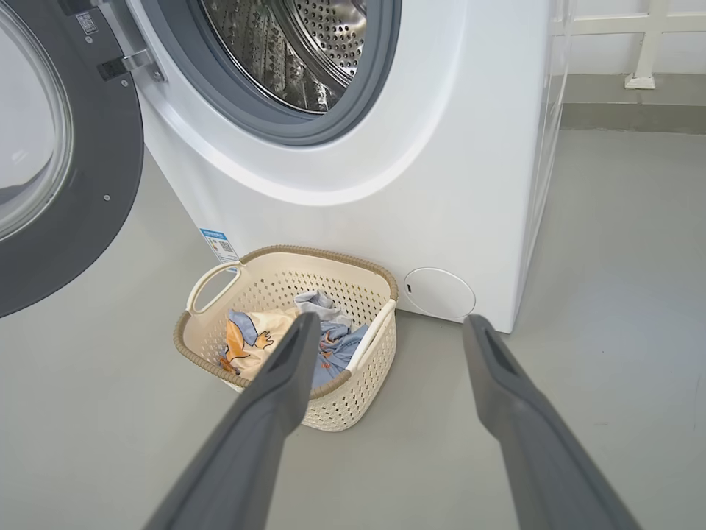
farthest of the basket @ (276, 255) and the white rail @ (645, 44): The white rail.
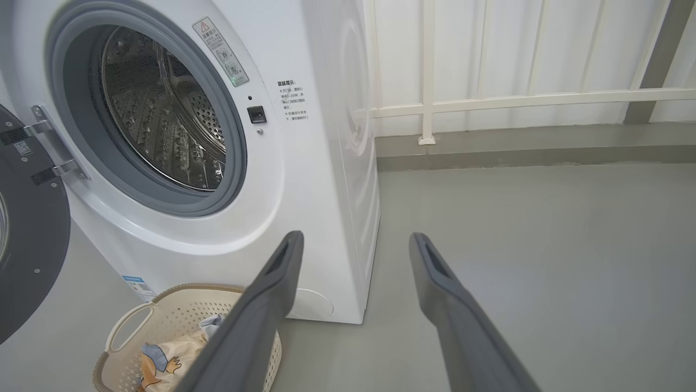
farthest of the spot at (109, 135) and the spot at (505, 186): The spot at (505, 186).
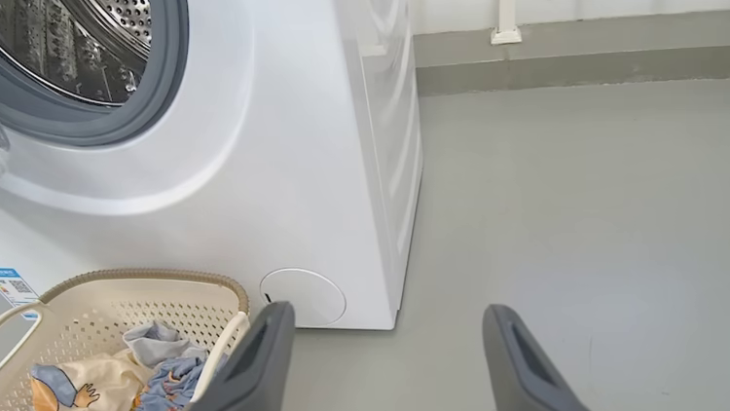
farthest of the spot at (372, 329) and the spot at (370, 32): The spot at (372, 329).
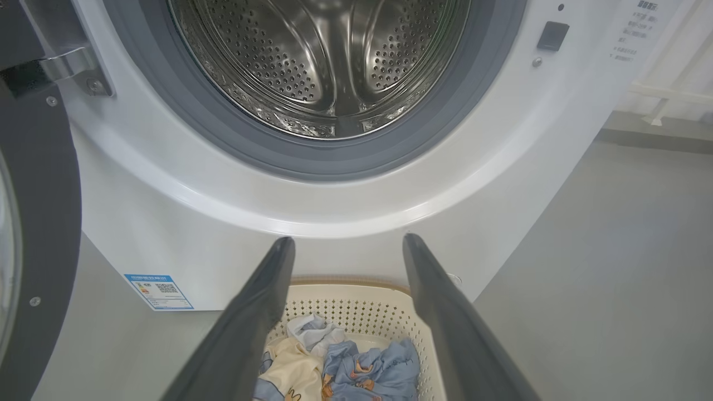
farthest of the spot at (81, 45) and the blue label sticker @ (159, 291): The blue label sticker @ (159, 291).
